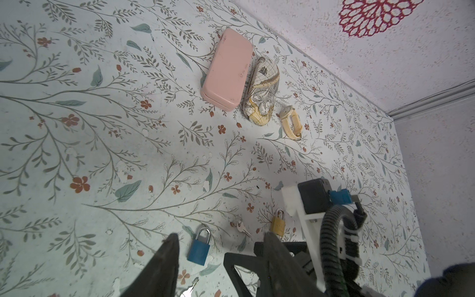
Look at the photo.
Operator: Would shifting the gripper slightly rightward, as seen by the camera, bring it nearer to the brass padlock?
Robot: Yes
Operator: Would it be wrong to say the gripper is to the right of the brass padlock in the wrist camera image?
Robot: Yes
